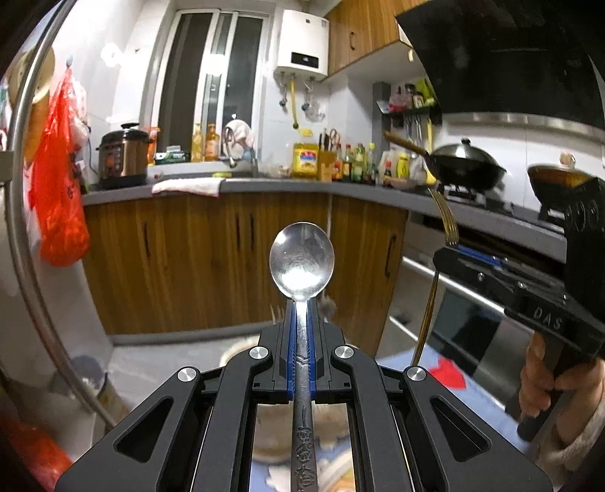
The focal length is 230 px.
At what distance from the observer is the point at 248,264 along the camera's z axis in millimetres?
1025

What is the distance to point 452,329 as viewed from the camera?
1.741ft

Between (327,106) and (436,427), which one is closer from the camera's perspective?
(436,427)

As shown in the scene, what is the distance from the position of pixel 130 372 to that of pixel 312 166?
1.511m

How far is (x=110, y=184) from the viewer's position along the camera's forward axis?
2.392ft

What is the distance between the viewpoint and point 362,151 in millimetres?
1312

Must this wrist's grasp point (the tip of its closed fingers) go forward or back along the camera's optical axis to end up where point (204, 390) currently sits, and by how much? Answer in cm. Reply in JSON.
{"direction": "back", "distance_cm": 6.7}

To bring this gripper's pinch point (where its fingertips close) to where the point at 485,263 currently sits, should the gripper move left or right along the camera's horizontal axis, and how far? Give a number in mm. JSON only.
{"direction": "right", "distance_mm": 118}

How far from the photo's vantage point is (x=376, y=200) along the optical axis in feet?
2.455

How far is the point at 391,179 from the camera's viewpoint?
119.1cm

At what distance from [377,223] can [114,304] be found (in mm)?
1198

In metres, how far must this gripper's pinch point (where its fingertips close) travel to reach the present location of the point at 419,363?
0.378

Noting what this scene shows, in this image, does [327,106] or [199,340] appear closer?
[199,340]

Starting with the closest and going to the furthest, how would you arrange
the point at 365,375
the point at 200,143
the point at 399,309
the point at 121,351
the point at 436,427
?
the point at 436,427 → the point at 365,375 → the point at 399,309 → the point at 121,351 → the point at 200,143

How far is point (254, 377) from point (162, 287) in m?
1.028

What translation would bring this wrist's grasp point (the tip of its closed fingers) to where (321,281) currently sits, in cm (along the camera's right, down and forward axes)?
(1.1, -1.7, 0.6)

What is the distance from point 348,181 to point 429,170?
1.871ft

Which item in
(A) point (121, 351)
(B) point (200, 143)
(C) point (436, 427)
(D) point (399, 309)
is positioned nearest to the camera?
(C) point (436, 427)

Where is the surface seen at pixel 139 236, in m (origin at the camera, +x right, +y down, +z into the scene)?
(-0.672, -0.058, 0.785)

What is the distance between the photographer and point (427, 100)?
883 mm

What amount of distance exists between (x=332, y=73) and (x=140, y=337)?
191.0 centimetres

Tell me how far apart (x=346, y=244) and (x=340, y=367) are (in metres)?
0.942

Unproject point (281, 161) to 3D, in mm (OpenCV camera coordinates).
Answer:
(-137, -570, 1422)

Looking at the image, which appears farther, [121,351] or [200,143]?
[200,143]

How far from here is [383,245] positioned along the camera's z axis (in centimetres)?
77.1

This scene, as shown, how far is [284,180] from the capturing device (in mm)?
955

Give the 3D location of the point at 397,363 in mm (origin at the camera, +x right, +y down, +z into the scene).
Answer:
(178, 213, 377)
